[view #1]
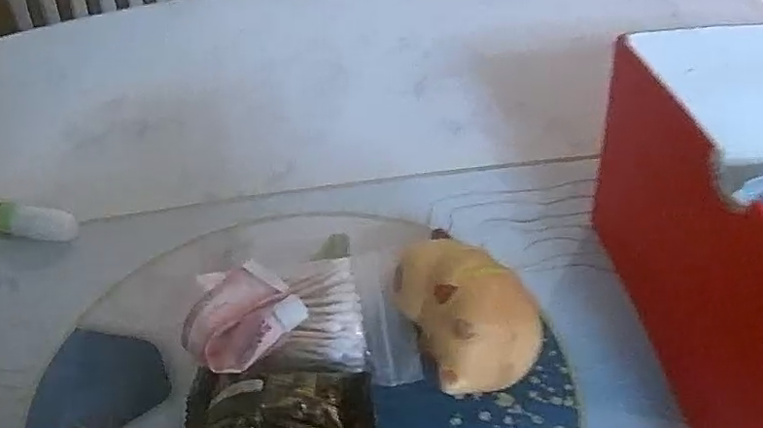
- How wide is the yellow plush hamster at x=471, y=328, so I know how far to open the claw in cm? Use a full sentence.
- To grasp the yellow plush hamster at x=471, y=328, the gripper must open about 4.6 cm.
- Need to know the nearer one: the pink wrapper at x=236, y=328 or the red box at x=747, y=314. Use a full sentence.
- Of the pink wrapper at x=236, y=328 and the red box at x=747, y=314, the lower depth value goes to the red box.
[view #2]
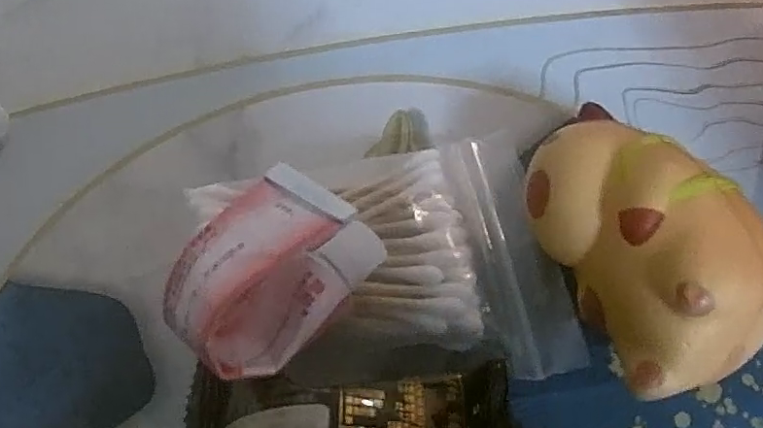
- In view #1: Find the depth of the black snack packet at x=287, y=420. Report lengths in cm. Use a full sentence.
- The camera depth at the black snack packet at x=287, y=420 is 24.8 cm.
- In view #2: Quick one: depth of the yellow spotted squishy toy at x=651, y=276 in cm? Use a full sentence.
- The yellow spotted squishy toy at x=651, y=276 lies at roughly 13.5 cm from the camera.
